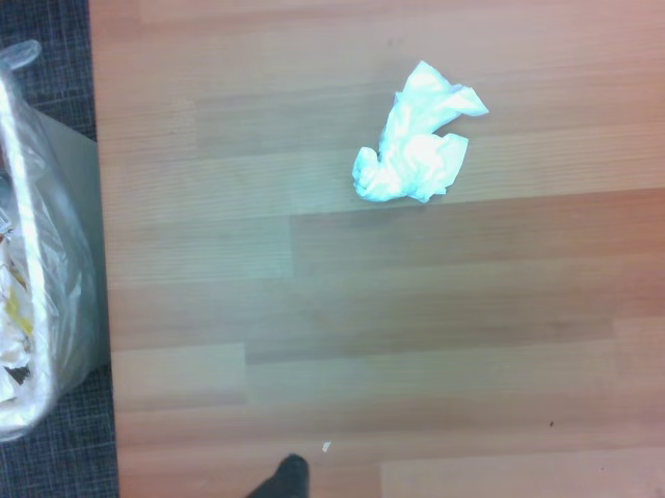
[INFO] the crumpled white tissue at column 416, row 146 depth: 15.9in.
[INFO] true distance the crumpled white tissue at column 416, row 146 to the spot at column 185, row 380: 8.8in.
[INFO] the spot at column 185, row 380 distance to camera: 17.0in.
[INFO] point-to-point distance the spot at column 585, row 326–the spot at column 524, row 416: 2.9in.
